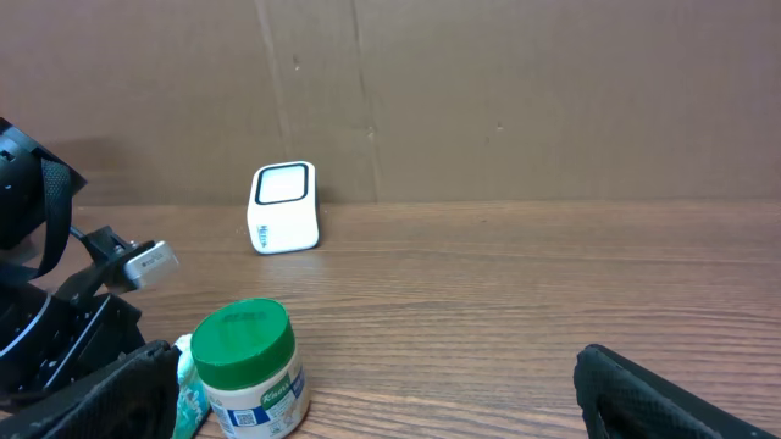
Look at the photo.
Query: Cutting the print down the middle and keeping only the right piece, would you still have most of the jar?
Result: No.
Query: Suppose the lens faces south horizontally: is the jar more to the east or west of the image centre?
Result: East.
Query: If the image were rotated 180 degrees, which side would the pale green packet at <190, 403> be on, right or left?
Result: Right.
